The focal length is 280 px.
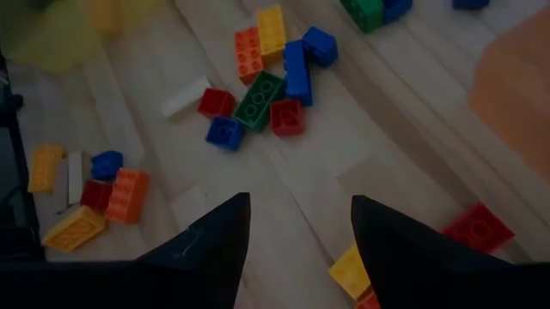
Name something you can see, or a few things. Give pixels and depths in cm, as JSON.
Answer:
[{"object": "red brick", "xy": [476, 227], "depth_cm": 22.1}, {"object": "yellow brick", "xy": [348, 270], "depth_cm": 24.1}]

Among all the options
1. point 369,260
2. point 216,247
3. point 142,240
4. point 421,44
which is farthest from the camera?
point 142,240

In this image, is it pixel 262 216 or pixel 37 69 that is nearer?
pixel 262 216

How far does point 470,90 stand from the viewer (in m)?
0.266

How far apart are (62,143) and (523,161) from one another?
571mm

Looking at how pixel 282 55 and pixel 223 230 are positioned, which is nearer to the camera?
pixel 223 230

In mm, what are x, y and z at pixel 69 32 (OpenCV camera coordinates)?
(-330, -196, 436)

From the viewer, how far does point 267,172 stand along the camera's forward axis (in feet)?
1.010

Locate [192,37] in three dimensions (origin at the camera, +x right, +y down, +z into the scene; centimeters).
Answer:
(-12.1, -16.7, 39.2)

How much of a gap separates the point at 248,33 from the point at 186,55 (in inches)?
4.20

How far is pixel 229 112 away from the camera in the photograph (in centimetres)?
32.9

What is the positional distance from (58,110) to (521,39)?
0.587 metres

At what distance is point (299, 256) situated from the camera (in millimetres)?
276

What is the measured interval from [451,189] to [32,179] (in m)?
0.520

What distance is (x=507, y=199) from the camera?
237mm

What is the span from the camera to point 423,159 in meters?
0.264

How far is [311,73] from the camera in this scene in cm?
32.2

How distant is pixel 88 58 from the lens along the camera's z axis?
0.450 metres
